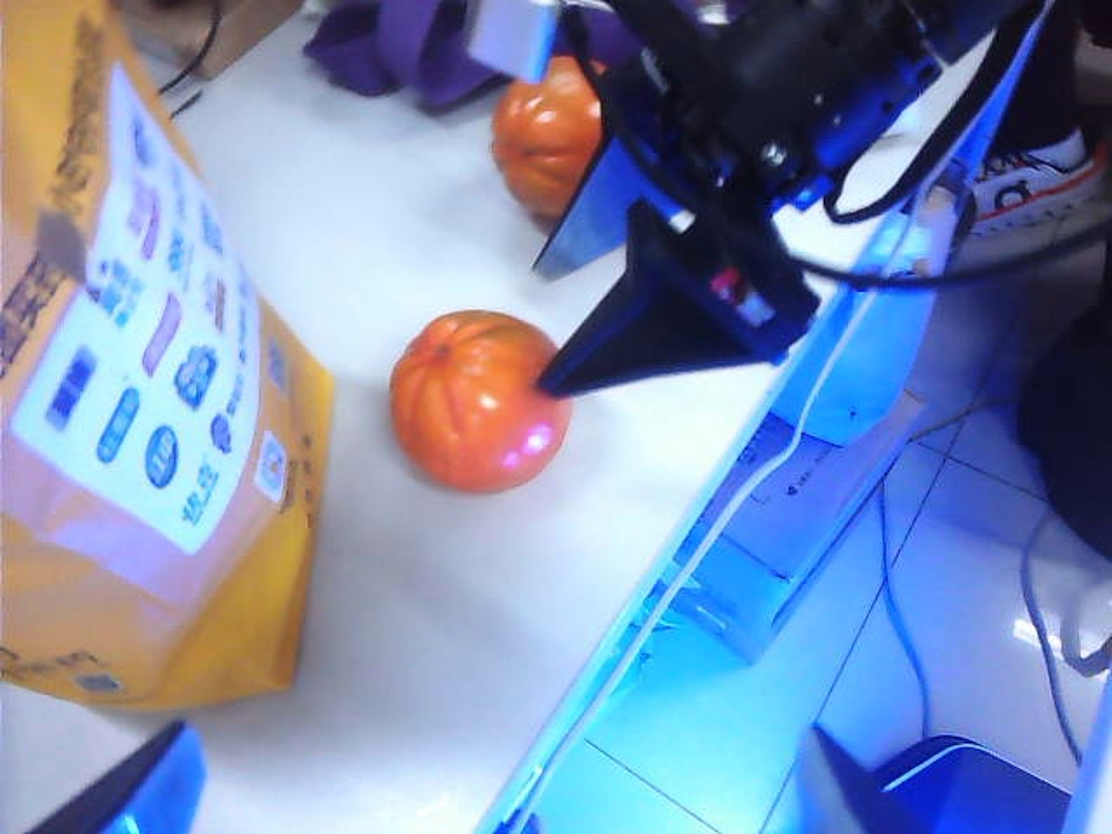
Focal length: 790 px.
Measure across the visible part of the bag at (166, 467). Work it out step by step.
Physical size ≈ 20.2 cm
Edge pixels: (166, 117), (166, 708)
Size in pixels = 708 − 117 = 591 px
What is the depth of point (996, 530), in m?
1.083
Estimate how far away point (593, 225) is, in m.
0.323
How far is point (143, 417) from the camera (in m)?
0.205
